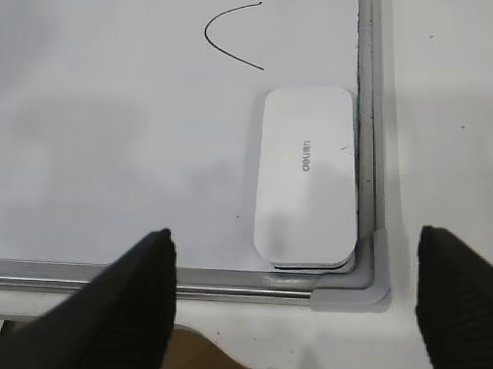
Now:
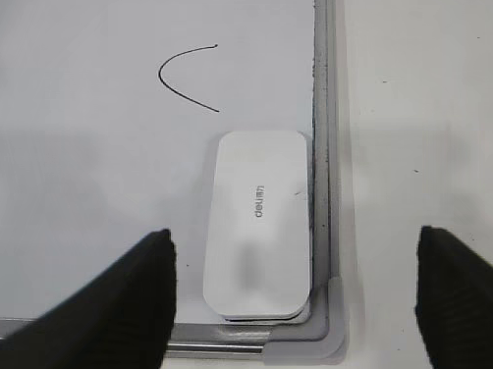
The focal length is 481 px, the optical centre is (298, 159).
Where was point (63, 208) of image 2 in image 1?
[120, 163]
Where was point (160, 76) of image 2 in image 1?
[206, 34]
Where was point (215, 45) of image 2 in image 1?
[259, 3]
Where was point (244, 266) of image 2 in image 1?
[292, 218]
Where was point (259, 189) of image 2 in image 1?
[306, 144]
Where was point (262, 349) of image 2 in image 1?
[310, 296]
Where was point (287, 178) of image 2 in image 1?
[332, 134]
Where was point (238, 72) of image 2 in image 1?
[282, 29]
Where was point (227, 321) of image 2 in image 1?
[276, 269]
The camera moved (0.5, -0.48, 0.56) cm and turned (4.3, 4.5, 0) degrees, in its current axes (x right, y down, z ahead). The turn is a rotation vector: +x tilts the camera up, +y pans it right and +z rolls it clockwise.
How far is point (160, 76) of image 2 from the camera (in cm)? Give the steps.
Match in image 1: (206, 34)
Lens distortion: small
With the camera's turn undone = (206, 34) rotated by (-4.3, -4.5, 0) degrees = (168, 70)
Parallax in x = 168 − 160 = 8 px, too small to triangulate
Depth by eye ≈ 39.8 cm
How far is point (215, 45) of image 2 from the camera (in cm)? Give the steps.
Match in image 1: (259, 3)
Lens distortion: small
With the camera's turn undone = (259, 3) rotated by (-4.3, -4.5, 0) degrees = (222, 41)
Parallax in x = 222 − 215 = 7 px, too small to triangulate
Depth by eye ≈ 42.0 cm
